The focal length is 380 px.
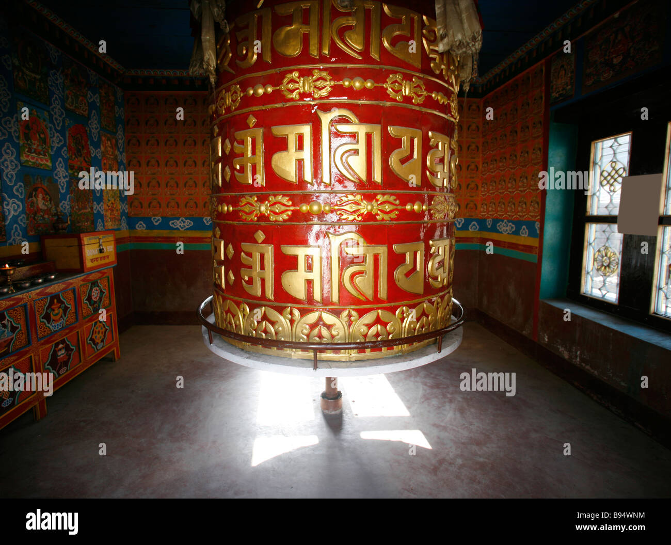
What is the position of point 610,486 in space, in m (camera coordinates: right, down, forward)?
(1.87, 1.46, 2.59)

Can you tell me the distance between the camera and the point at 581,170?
14.2 feet

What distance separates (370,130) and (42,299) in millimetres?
3467

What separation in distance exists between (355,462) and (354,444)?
0.24 meters

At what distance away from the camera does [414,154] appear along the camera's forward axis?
2.14 m

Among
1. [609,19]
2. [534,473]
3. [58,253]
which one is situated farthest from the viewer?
[58,253]

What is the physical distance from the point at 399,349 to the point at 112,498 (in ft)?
6.99

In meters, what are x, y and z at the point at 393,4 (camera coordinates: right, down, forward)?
(0.31, -1.43, 2.04)

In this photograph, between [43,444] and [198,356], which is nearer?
[43,444]

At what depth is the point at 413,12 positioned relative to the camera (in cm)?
209

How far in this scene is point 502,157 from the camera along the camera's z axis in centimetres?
557

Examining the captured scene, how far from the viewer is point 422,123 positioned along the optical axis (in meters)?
2.17

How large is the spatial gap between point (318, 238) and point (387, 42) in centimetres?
112

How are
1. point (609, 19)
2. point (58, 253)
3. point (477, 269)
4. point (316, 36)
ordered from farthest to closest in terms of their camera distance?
point (477, 269) > point (58, 253) > point (609, 19) > point (316, 36)

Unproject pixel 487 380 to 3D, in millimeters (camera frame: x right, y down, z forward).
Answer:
(1753, 1247, 4402)

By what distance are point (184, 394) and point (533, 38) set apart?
5.66 m

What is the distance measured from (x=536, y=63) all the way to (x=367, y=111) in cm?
385

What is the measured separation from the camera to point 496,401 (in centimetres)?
384

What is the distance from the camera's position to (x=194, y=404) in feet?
12.4

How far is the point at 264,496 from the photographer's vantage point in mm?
2537

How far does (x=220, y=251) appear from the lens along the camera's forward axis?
95.7 inches

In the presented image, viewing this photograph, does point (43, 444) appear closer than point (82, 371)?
Yes

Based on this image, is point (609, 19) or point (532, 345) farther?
point (532, 345)
